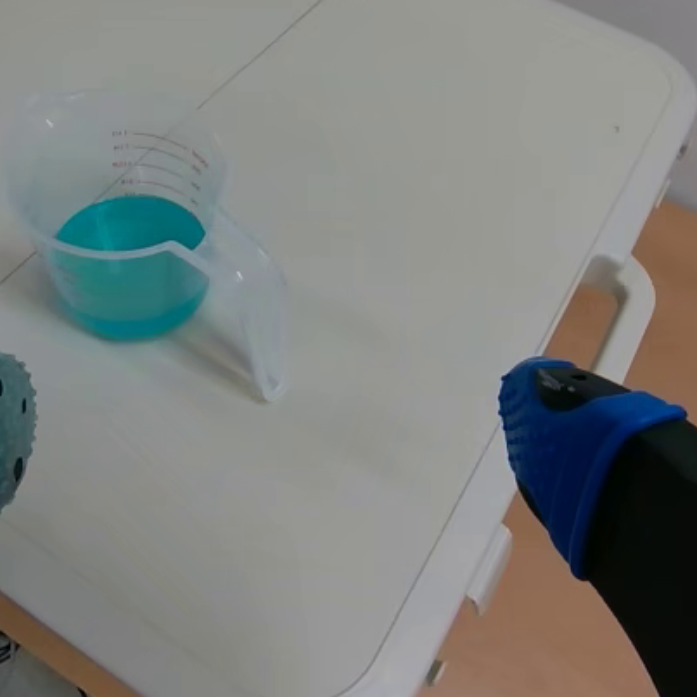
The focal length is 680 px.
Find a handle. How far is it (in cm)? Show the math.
Pixel: (625, 281)
Edges: (615, 259), (628, 368)
Span in pixels = √((628 - 615)² + (368 - 259)²) = 110 px
Real span ≈ 6.7 cm
Depth = focal length · real span / span in pixels = 680 · 6.7 / 110 = 41.4 cm
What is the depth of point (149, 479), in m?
0.309
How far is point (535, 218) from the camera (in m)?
0.413
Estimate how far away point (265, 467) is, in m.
0.318
